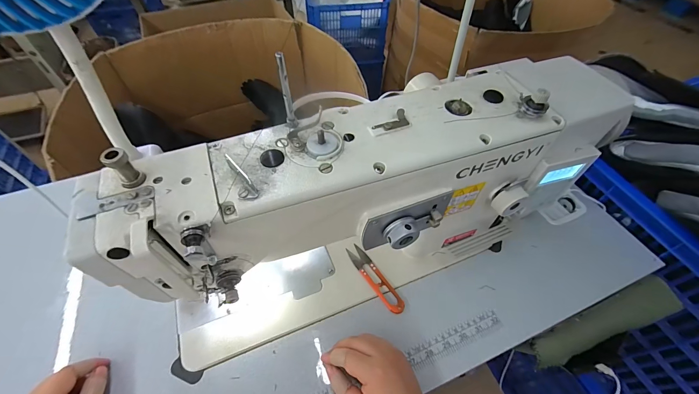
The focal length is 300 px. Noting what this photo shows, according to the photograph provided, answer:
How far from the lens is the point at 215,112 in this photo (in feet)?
4.221

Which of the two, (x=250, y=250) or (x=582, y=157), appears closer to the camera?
(x=250, y=250)

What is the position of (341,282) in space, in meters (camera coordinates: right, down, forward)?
(-0.012, 0.124, 0.435)

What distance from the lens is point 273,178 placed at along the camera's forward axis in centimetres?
25.3

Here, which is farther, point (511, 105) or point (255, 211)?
point (511, 105)

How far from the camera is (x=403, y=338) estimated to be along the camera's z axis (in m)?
0.390

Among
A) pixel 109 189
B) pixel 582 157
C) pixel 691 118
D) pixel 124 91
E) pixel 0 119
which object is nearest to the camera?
pixel 109 189

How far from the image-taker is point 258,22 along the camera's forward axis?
3.610ft

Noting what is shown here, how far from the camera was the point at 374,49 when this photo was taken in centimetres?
163.5

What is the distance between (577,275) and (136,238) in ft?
1.798

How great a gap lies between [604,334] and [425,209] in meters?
0.329

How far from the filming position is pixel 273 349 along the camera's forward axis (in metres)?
0.383

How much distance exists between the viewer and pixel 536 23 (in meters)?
1.549

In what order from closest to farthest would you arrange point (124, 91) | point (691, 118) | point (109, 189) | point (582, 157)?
point (109, 189), point (582, 157), point (691, 118), point (124, 91)

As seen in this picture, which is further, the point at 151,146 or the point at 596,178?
the point at 596,178

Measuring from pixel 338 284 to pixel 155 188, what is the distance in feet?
0.892

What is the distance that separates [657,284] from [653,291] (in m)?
0.019

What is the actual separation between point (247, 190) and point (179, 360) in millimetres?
276

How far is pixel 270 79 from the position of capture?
1.252 metres

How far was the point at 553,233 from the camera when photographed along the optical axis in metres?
0.480

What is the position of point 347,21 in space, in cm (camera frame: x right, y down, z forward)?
(-0.9, -87.7, 149.8)

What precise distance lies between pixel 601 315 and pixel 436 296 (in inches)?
9.28

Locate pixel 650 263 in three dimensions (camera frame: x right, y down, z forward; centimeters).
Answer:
(45.3, 10.0, 45.1)
